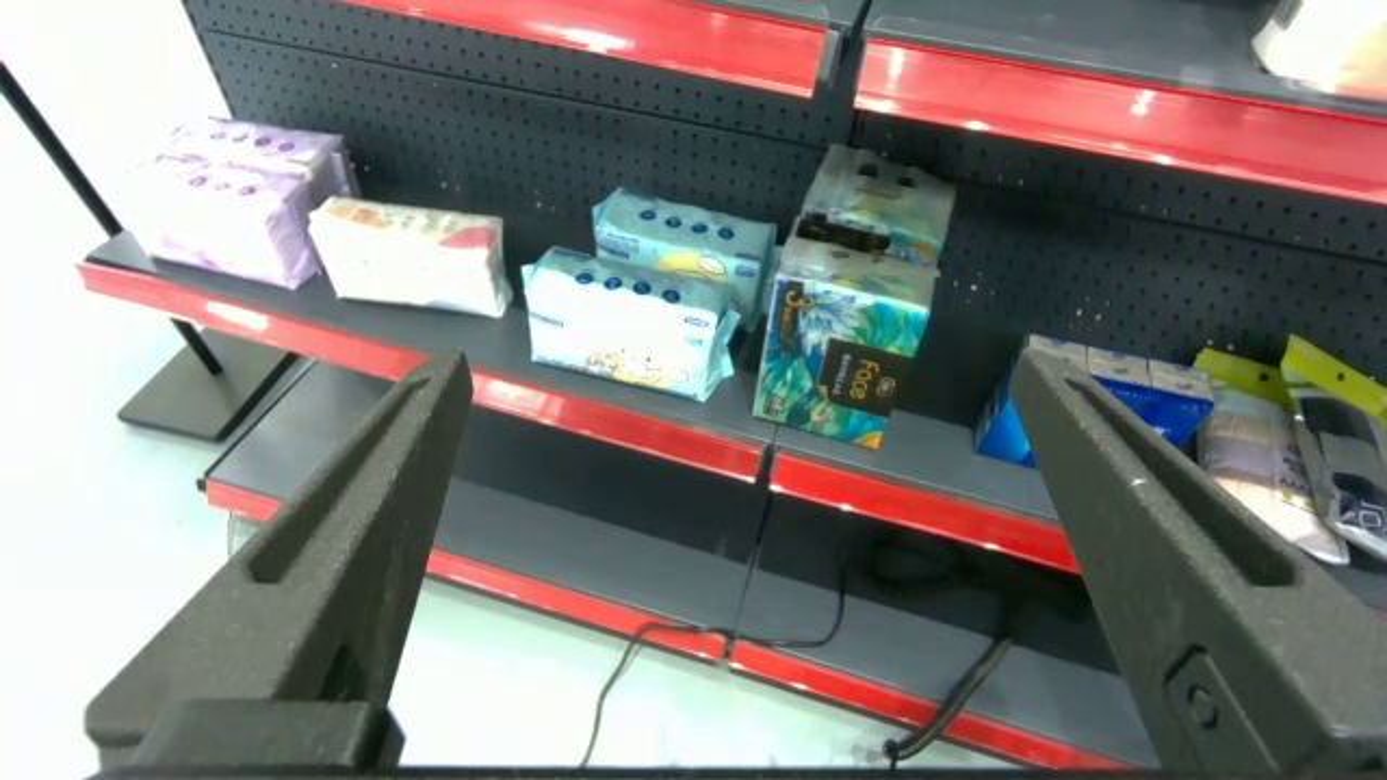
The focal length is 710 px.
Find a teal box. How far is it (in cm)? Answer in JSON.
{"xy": [850, 295], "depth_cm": 58.8}
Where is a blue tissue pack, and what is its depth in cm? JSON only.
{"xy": [633, 323], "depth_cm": 69.8}
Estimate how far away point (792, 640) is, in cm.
96.9
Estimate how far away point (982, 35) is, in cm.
40.9
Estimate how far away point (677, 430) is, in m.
0.726
